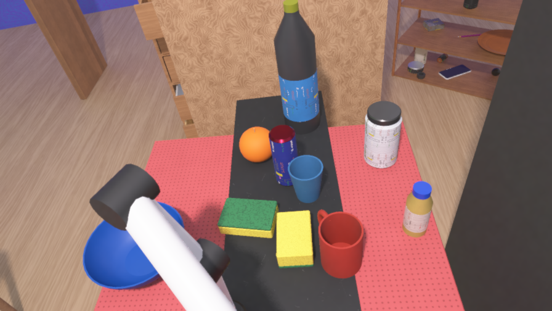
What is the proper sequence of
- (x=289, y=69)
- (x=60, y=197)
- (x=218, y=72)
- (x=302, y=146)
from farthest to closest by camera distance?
1. (x=60, y=197)
2. (x=218, y=72)
3. (x=302, y=146)
4. (x=289, y=69)

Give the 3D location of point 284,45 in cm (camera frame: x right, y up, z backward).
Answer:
(1.7, 22.6, -80.8)

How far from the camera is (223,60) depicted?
1.218 metres

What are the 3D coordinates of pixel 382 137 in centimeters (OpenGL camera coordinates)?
(21.4, 3.6, -78.7)

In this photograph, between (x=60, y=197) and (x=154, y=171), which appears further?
(x=60, y=197)

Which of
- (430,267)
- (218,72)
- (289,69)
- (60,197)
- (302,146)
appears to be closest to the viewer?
(430,267)

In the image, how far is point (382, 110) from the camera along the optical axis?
2.576 ft

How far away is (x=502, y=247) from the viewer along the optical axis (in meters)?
0.919

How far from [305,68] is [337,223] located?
0.343m

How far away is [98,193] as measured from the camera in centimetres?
44.1

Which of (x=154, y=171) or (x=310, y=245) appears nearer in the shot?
(x=310, y=245)

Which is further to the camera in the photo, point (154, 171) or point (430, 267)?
point (154, 171)

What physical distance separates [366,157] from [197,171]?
38.8 cm

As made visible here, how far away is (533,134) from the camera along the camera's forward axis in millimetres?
755

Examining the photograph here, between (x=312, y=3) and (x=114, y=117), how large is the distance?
1572mm

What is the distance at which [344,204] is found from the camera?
0.797m

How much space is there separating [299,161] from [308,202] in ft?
0.282

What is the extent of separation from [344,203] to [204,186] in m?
0.311

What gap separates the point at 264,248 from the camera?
745 mm

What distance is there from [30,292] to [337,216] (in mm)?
1388

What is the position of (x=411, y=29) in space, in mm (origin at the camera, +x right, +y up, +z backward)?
(736, 682, -2141)

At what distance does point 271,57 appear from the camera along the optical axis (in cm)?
120.5

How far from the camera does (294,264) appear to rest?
70.0cm
